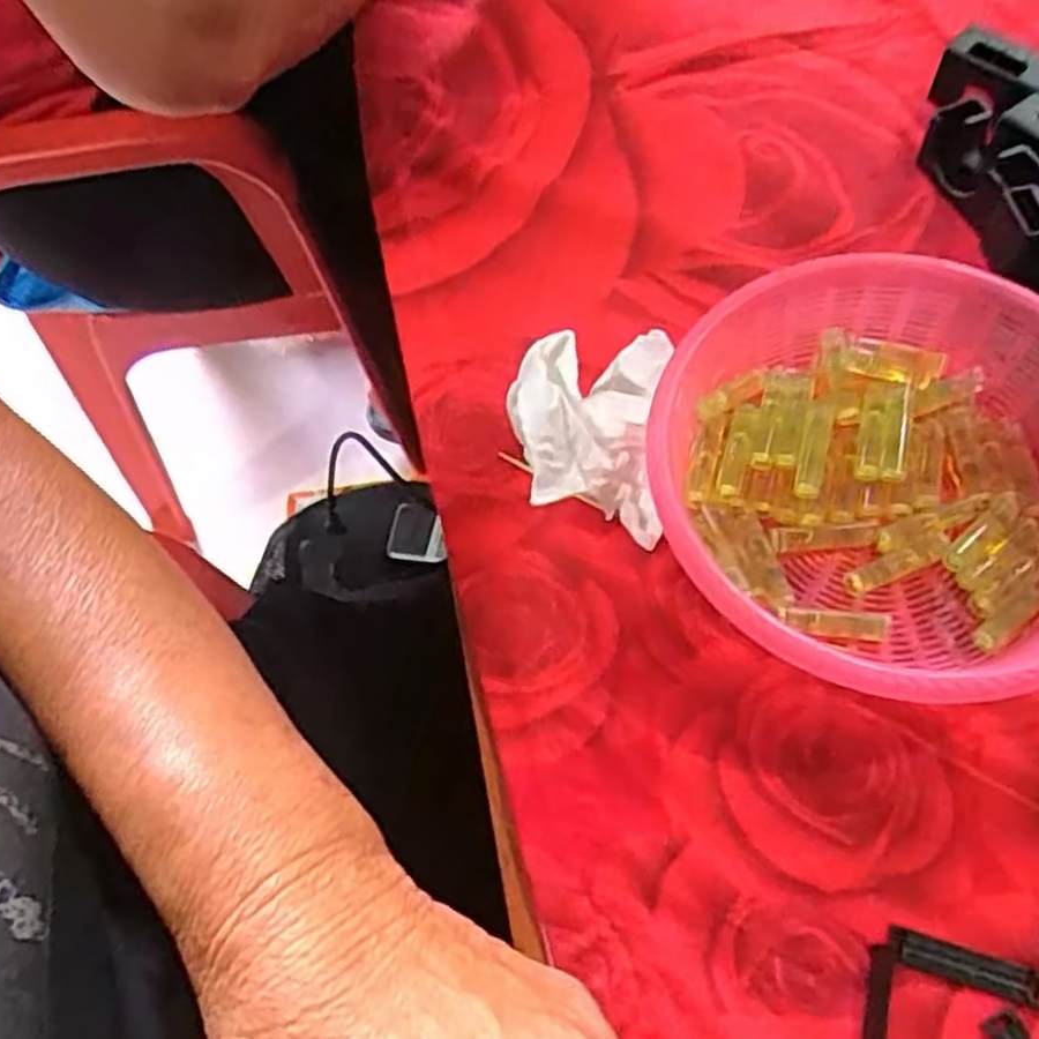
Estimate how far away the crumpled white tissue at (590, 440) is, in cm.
32.9
